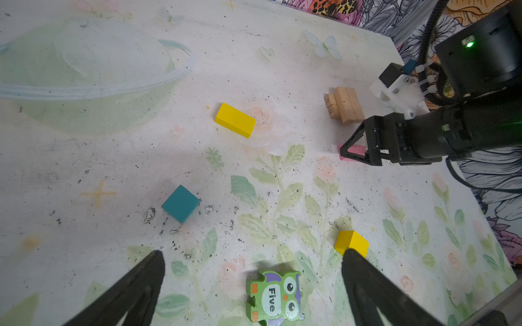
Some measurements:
If the green owl block at 274,293 and the teal block at 182,203 swapped places, on which side of the teal block at 182,203 would the green owl block at 274,293 then be in the image, left or right?
Answer: left
If a crop box centered on the yellow cube at 350,239 were slid until it was centered on the teal block at 182,203, would it slide left or right?
Answer: left
If the picture loses rows of pixels from its bottom, does the yellow cube at 350,239 outlast the green owl block at 274,293?
Answer: yes
Is the yellow cube at 350,239 lost if only the right half of the frame is kept?
Answer: no
